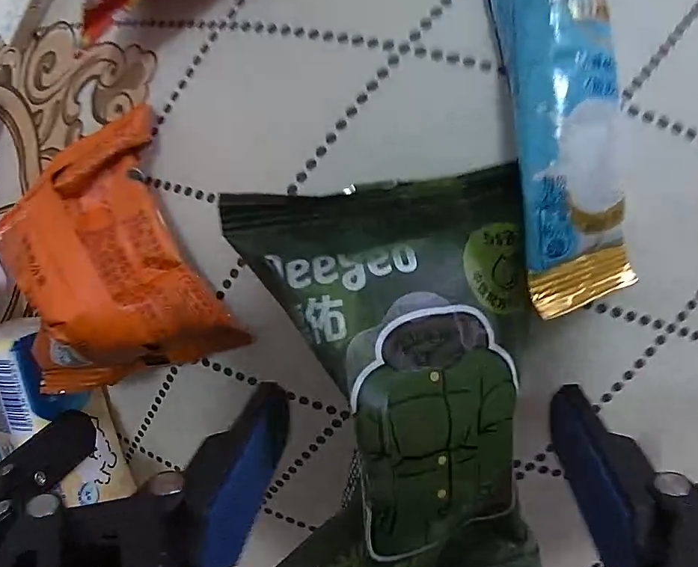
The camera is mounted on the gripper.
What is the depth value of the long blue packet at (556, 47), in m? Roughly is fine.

approximately 0.09 m

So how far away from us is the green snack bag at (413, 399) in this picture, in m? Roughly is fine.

approximately 0.10 m

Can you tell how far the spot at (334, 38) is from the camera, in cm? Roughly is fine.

approximately 12 cm

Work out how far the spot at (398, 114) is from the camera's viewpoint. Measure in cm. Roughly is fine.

approximately 12 cm

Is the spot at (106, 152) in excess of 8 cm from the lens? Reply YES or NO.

YES

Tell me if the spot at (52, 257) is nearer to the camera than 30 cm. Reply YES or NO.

YES

